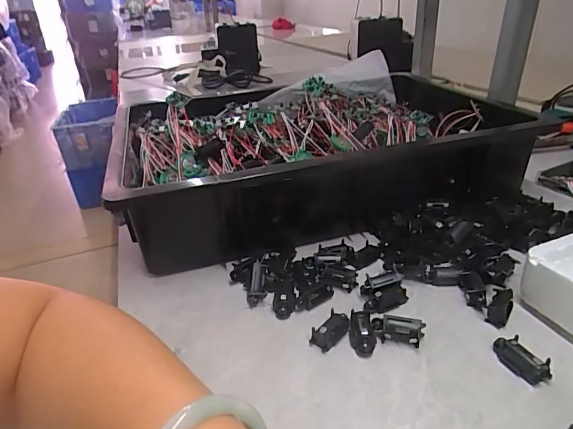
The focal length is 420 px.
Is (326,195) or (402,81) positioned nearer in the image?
(326,195)

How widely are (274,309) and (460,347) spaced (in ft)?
0.455

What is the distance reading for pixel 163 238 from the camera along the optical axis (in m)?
0.381

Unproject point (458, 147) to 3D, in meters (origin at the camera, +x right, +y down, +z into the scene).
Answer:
(0.162, -0.063, 0.394)

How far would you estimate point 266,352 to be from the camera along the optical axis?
29.6 centimetres

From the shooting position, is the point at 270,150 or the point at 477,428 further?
the point at 270,150

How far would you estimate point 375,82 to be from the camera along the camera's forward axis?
65.8cm

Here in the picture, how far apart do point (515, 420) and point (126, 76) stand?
1.538 metres

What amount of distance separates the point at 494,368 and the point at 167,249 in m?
0.276

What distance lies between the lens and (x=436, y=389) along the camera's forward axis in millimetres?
263

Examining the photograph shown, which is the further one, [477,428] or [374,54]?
[374,54]

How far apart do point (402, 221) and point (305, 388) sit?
7.29 inches

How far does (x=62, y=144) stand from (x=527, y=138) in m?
2.468

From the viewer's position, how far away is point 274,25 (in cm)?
269.3

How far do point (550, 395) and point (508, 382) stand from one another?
0.023m

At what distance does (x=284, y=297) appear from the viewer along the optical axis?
1.078ft

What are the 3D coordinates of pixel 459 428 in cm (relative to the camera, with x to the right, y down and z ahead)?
(9.8, 12.2, 23.8)

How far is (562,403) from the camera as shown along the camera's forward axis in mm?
248

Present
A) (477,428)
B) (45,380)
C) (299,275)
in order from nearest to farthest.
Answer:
(45,380)
(477,428)
(299,275)

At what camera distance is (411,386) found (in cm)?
26.6

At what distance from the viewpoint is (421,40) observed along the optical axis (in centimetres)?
78.7

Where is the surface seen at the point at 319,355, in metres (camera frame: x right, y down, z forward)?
(0.023, 0.099, 0.292)

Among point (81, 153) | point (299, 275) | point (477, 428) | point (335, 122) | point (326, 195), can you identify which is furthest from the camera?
point (81, 153)
